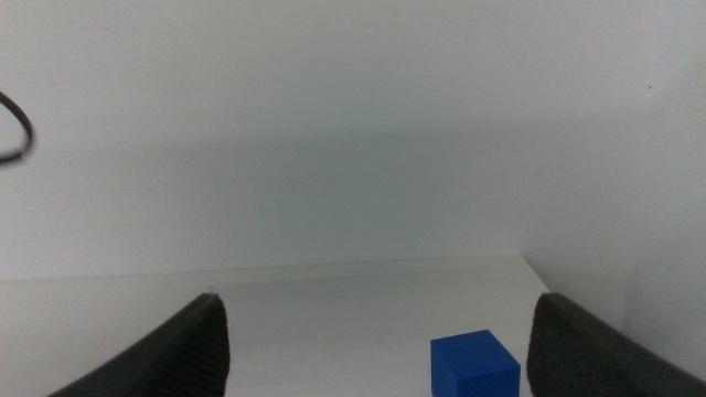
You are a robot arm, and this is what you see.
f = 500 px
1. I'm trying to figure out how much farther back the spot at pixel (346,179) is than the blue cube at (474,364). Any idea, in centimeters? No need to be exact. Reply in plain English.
The spot at pixel (346,179) is farther from the camera than the blue cube at (474,364) by 29 centimeters.
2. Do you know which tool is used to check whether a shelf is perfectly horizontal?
A spirit level
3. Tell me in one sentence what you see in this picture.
A blue cube rests on a white surface between pale walls, with two dark gripper fingers at the bottom of the view.
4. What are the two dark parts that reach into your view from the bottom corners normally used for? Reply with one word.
Gripping
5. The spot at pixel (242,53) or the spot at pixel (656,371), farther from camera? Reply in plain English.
Depth comparison of the spot at pixel (242,53) and the spot at pixel (656,371): the farther is the spot at pixel (242,53).
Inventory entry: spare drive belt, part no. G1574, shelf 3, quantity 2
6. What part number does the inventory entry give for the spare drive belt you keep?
G1574
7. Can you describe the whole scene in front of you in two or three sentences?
A blue cube sits on a plain white surface near the lower right, close to one of the two dark gripper fingers. Pale, bare walls rise behind the surface and on the right. A blurry dark curved thing, perhaps a cable, pokes in at the left edge.
